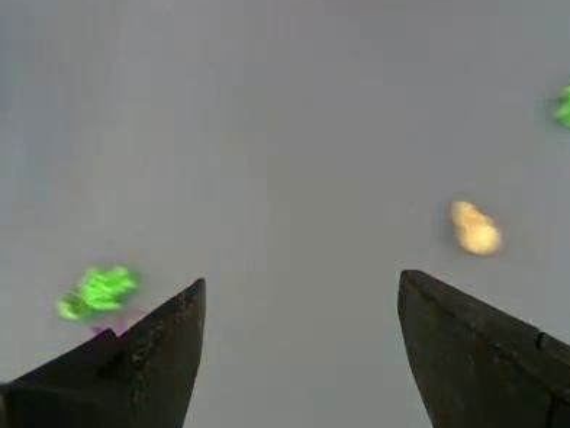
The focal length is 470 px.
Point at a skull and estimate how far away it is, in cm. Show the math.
Position in the image: (476, 229)
Endpoints: (452, 208), (495, 251)
Span in pixels = √((495 - 452)² + (251 - 208)²) = 61 px
Physical span ≈ 2.7 cm
Depth = focal length · physical span / span in pixels = 470 · 2.7 / 61 = 20.8 cm
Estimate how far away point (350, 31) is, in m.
0.255
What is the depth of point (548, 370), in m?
0.062
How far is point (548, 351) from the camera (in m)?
0.067
